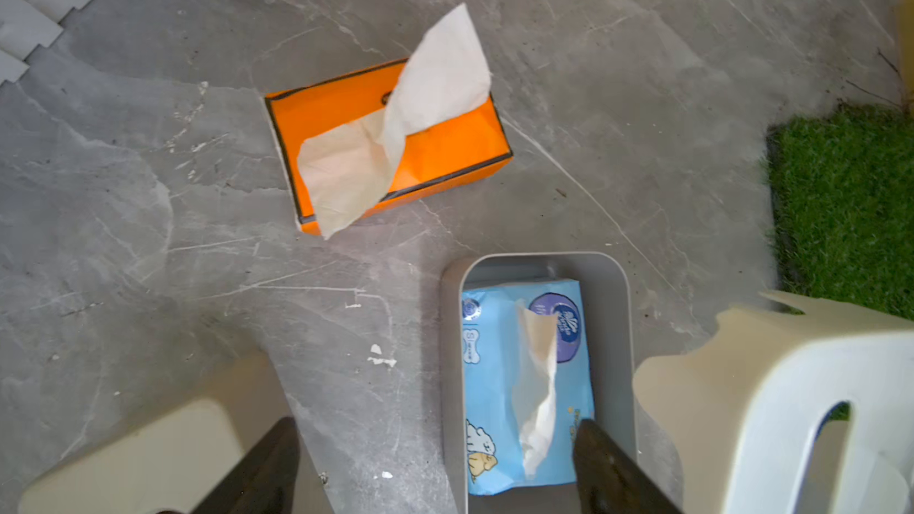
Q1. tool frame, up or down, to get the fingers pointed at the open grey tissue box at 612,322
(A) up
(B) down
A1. (B)

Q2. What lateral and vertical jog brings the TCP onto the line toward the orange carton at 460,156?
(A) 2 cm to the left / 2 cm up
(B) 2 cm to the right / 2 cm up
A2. (B)

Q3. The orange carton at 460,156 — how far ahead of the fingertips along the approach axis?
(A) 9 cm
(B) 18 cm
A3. (B)

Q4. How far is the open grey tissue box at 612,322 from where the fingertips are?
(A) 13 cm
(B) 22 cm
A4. (B)

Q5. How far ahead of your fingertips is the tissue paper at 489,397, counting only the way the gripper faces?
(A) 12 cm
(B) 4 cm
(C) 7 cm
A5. (A)

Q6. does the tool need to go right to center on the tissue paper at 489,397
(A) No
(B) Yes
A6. (B)

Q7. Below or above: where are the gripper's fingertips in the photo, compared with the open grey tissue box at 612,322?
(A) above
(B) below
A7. (B)

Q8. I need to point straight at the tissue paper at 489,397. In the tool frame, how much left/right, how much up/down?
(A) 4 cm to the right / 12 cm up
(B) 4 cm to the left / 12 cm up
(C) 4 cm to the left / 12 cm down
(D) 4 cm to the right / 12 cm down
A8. (D)

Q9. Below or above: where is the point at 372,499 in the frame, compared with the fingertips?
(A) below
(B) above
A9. (A)

